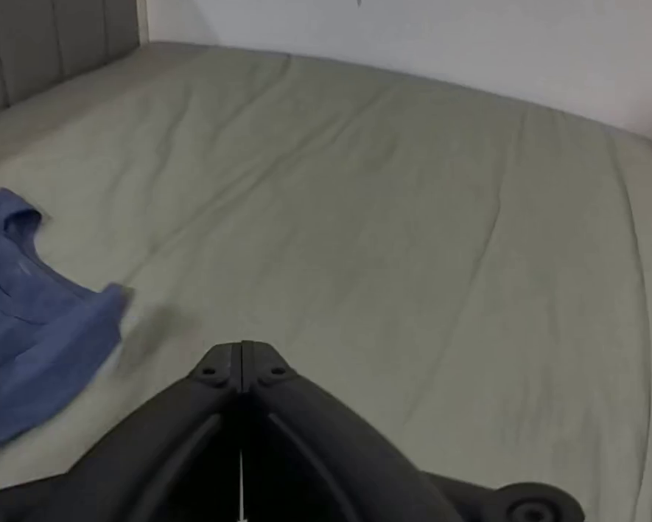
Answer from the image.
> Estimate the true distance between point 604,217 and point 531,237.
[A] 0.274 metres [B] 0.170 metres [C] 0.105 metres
B
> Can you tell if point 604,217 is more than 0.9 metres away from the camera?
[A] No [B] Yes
A
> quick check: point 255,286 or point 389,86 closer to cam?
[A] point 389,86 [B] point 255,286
B
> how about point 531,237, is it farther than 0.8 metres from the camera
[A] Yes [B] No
B
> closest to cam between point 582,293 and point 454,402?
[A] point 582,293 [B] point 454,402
B
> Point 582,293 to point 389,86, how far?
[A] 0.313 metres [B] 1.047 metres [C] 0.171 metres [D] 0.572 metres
D
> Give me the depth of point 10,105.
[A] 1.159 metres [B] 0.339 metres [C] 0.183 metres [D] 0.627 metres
D
